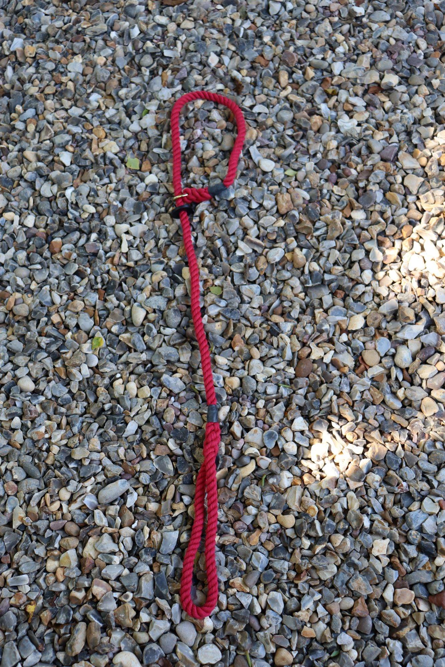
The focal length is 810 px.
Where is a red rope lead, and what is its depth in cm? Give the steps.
Position in the image: (207, 367)
Edge pixels: (203, 90), (203, 615)
Span in pixels = 615 - 90 = 525 px
Physical span ≈ 76.0 cm
Depth = focal length × physical span / span in pixels = 810 × 76.0 / 525 = 117.3 cm
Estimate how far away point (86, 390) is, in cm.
124.6
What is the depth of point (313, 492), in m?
1.180
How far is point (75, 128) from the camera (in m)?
1.449
